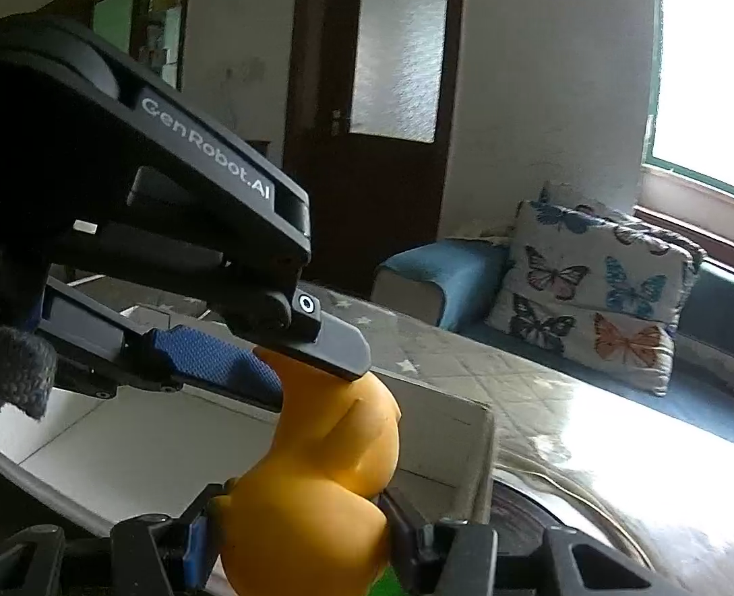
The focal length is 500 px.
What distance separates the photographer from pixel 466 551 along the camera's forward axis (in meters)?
0.079

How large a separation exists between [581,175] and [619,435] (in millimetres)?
1599

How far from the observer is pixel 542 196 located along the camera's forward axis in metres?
1.684

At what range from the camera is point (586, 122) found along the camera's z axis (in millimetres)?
1719

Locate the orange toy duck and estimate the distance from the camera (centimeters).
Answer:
(317, 516), 10.5 centimeters

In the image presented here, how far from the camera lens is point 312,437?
5.70 inches

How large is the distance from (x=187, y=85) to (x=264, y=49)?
1.999 feet

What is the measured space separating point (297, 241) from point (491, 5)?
2.118m

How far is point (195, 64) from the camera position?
2605mm

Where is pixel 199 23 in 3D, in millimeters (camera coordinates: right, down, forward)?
(-906, -1665, 2519)

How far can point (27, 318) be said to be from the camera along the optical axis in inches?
3.93

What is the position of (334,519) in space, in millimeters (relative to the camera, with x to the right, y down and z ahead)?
(-7, 50, 105)

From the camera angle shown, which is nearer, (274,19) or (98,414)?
(98,414)

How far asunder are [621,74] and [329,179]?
5.058ft

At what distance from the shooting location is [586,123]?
5.647 ft

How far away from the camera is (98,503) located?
0.250 meters

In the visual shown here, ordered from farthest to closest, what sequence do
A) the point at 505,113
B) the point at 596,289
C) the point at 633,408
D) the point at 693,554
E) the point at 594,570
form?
the point at 505,113 → the point at 596,289 → the point at 633,408 → the point at 693,554 → the point at 594,570

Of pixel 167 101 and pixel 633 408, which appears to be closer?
pixel 167 101
